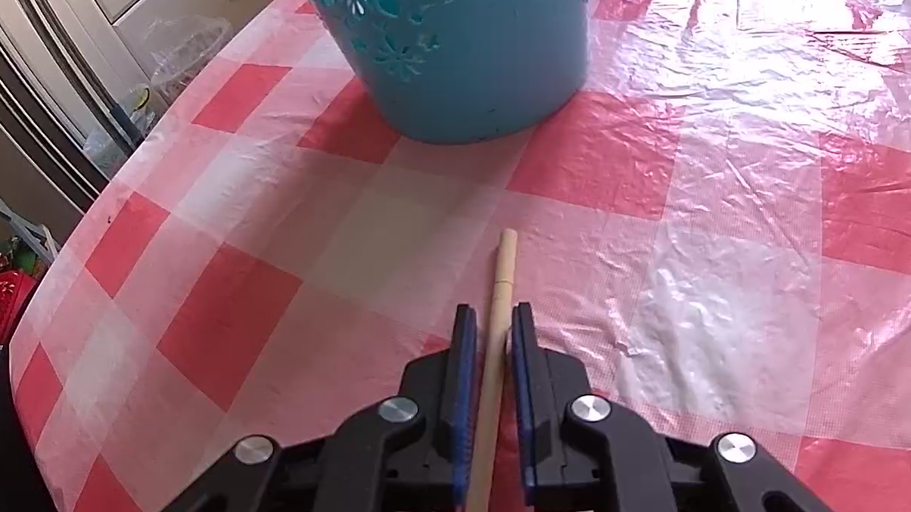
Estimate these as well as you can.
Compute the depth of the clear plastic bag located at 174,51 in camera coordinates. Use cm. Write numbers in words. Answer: eighty-seven centimetres
